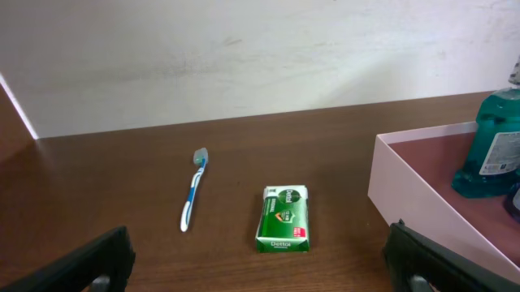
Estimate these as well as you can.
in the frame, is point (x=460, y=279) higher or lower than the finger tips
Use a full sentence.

Point (x=460, y=279) is lower in the frame.

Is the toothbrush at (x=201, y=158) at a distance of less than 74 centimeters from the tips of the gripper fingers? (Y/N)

Y

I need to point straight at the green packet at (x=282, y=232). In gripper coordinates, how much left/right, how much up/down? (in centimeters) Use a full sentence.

The sideways and vertical offset from the gripper's axis to the green packet at (x=282, y=232) is 2.3 centimeters right and 13.3 centimeters down.

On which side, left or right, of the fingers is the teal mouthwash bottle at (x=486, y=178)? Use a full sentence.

With respect to the fingers, the teal mouthwash bottle at (x=486, y=178) is located on the right.

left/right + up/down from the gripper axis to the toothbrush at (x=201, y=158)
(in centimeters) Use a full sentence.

The alignment correction needed for the toothbrush at (x=201, y=158) in the gripper's own frame is 10.4 centimeters left and 14.9 centimeters down.

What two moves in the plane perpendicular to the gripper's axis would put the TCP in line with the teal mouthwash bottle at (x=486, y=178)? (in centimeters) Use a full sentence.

The in-plane displacement from the gripper axis to the teal mouthwash bottle at (x=486, y=178) amounts to 26.2 centimeters right and 9.4 centimeters down.

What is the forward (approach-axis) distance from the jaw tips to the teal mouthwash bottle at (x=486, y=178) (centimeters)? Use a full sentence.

The approach-axis offset between the TCP and the teal mouthwash bottle at (x=486, y=178) is 18.6 centimeters.

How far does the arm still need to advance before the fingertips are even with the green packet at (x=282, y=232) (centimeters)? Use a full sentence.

Measured along the approach axis, the fingertips are short of the green packet at (x=282, y=232) by 14.1 centimeters.

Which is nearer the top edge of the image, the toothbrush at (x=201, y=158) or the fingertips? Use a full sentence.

The toothbrush at (x=201, y=158) is closer to the top edge than the fingertips.

